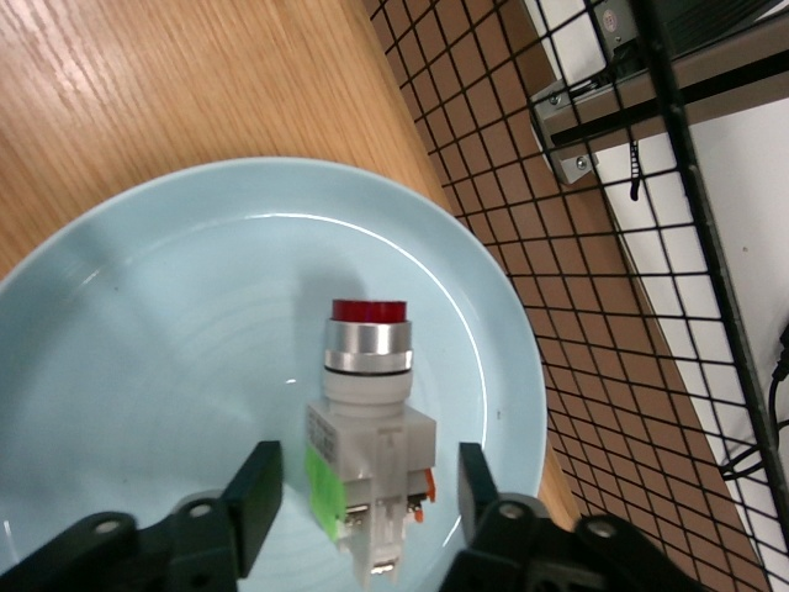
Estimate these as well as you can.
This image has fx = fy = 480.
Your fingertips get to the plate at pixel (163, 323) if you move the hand 0.06m left, 0.06m up and 0.02m back.
